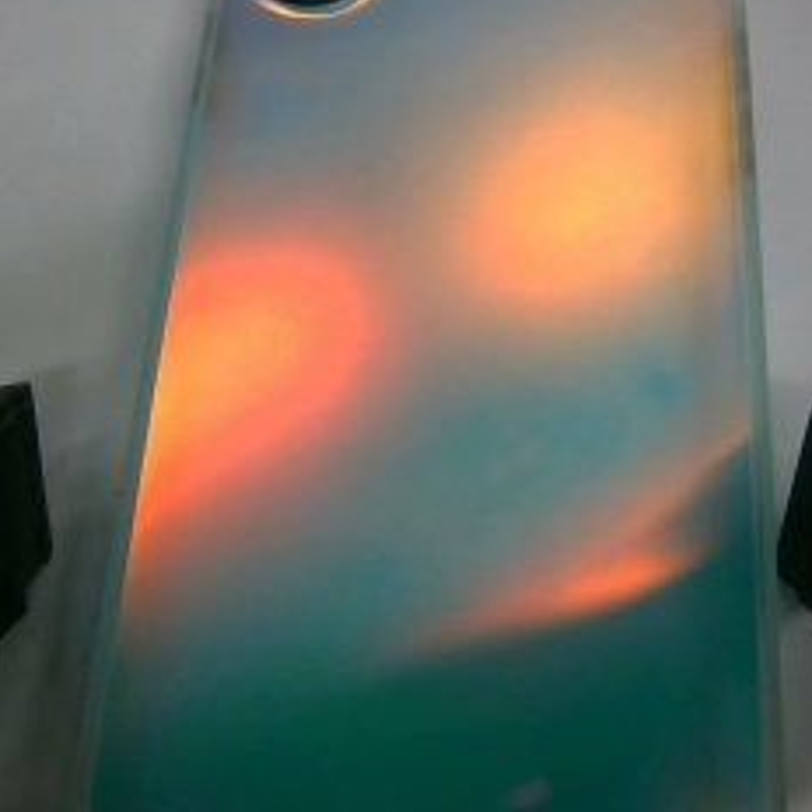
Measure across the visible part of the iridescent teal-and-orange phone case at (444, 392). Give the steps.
Physical size ≈ 8.4 cm
Opposite edges: (117, 392), (764, 392)
Apparent size = 764 - 117 = 647 px
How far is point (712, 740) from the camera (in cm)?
8.1
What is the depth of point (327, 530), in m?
0.08
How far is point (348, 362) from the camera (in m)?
0.09
